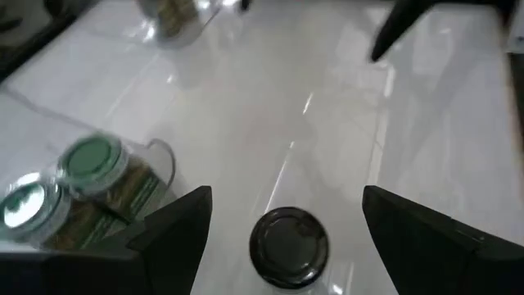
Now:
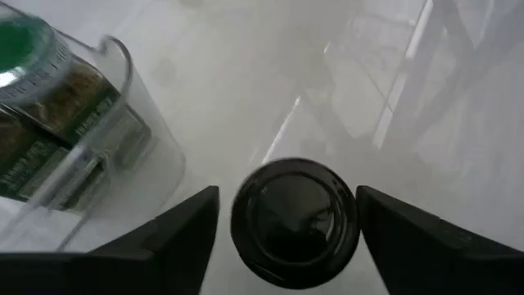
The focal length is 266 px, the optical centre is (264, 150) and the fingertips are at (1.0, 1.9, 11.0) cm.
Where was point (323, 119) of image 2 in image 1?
[309, 170]
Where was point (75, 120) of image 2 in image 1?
[128, 197]
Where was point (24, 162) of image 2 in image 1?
[93, 234]
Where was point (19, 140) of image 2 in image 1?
[90, 218]
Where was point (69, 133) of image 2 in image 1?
[125, 207]
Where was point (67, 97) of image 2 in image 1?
[125, 183]
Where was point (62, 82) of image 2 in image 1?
[124, 173]
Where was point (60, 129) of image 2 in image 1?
[119, 206]
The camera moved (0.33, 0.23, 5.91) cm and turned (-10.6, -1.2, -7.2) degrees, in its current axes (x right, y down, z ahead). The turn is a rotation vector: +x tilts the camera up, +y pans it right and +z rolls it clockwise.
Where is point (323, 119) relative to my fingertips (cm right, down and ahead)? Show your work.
Same point in image 1: (309, 170)
Lens distortion: small
With the camera's turn undone = (309, 170) rotated by (10.6, 1.2, 7.2) degrees = (315, 127)
Parallax in x = 315 − 323 = -8 px, too small to triangulate
Estimated depth ≈ 22.2 cm
Right of the camera = (x − centre x) × depth ÷ focal length = (323 − 264) × 22.2 ÷ 266 = 4.9 cm
Down from the camera = (y − centre y) × depth ÷ focal length = (119 − 150) × 22.2 ÷ 266 = -2.6 cm
Offset = (right, down, depth) − fingertips = (4.9, -2.6, 22.2) − (1.0, 1.9, 11.0) = (3.9, -4.5, 11.2) cm
Between the fingers? no
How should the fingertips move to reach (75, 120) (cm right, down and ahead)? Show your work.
Same point in image 1: (128, 197)
Lens distortion: small
With the camera's turn undone = (128, 197) rotated by (10.6, 1.2, 7.2) degrees = (135, 131)
Parallax in x = 135 − 75 = 60 px
Pixels from centre = 135 − 264 = -129 px
Depth = (focal length × move right − pixels from centre × move ahead) ÷ parallax = (266 × 0.33 − (-129) × 5.91) ÷ 60 = (87.78 − (-762.39)) ÷ 60 = 850.17 ÷ 60 = 14.2 cm
Right of the camera = (x − centre x) × depth ÷ focal length = (75 − 264) × 14.2 ÷ 266 = -10.1 cm
Down from the camera = (y − centre y) × depth ÷ focal length = (120 − 150) × 14.2 ÷ 266 = -1.6 cm
Offset = (right, down, depth) − fingertips = (-10.1, -1.6, 14.2) − (1.0, 1.9, 11.0) = (-11.1, -3.5, 3.2) cm
Between the fingers? no
